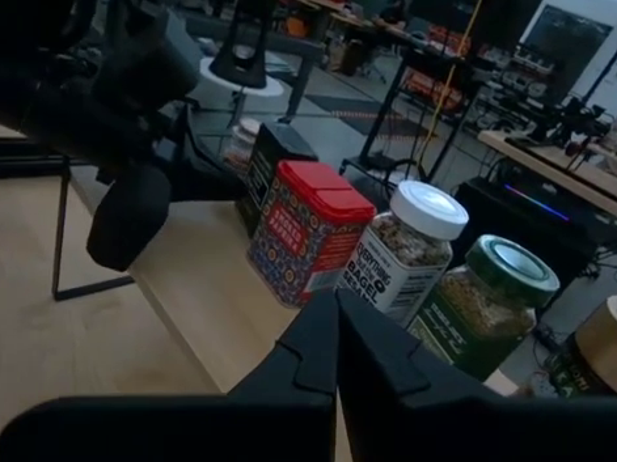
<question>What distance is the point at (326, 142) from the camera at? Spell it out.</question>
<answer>Eleven feet</answer>
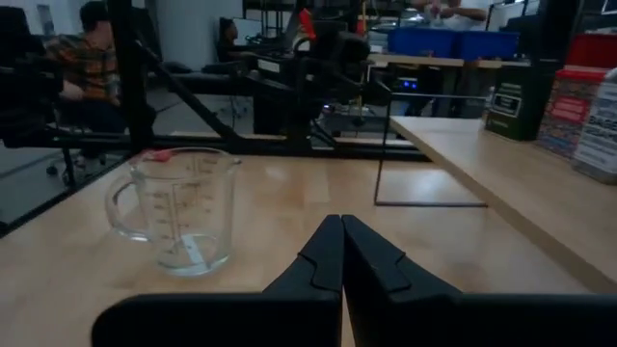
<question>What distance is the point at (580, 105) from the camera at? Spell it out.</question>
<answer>One foot</answer>
